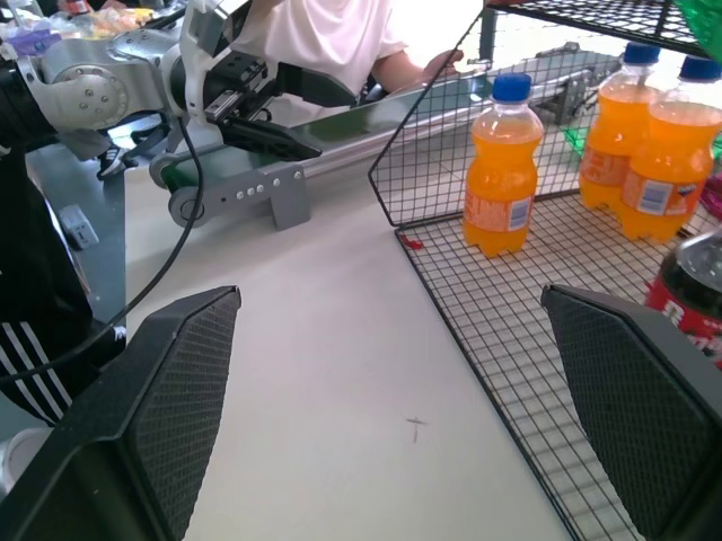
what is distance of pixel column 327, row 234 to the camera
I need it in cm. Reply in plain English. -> In this image, the depth of pixel column 327, row 234 is roughly 47.8 cm.
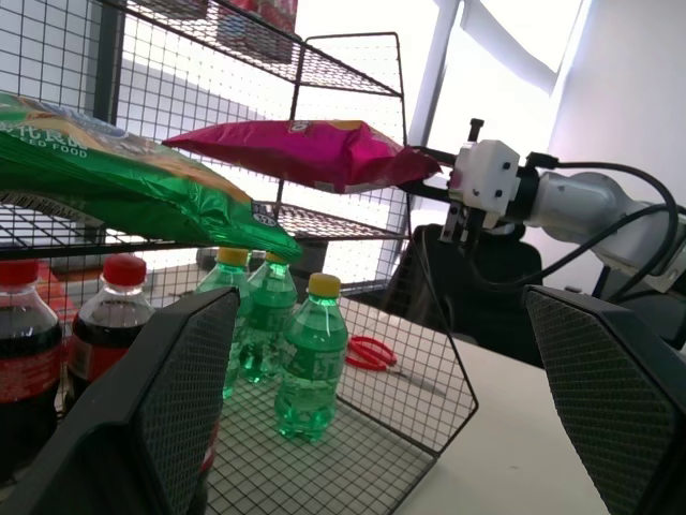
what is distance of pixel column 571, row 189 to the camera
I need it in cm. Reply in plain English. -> In this image, the depth of pixel column 571, row 189 is roughly 34.2 cm.
